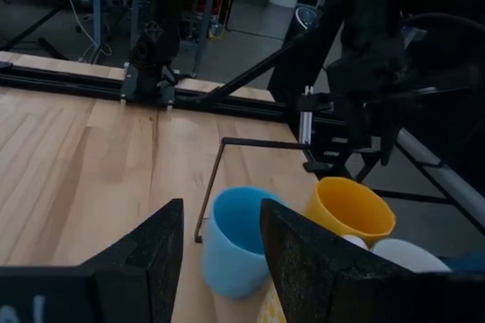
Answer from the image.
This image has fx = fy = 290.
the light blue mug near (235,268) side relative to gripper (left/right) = right
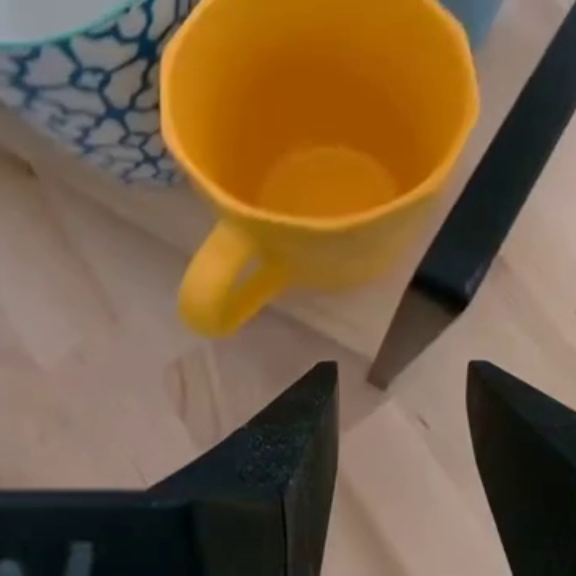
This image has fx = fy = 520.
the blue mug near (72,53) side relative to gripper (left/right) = left
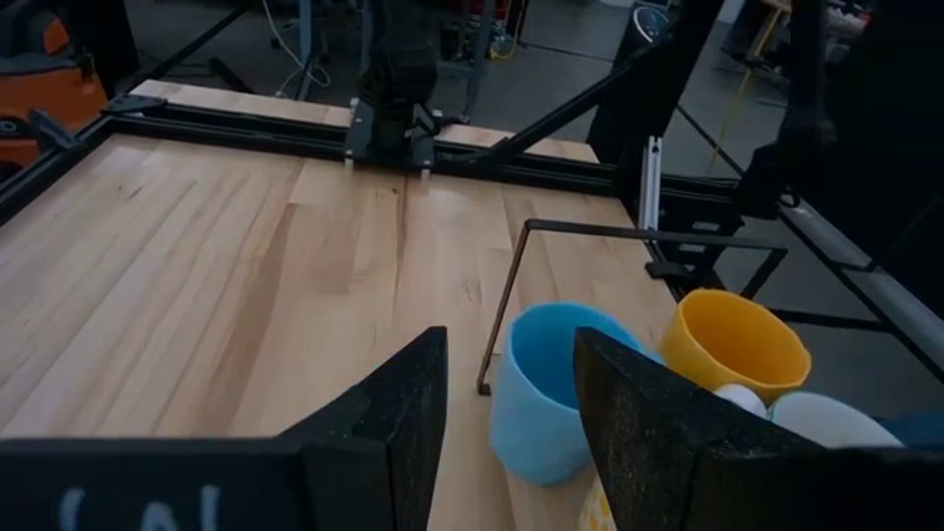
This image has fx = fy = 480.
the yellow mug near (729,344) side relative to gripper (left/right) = right
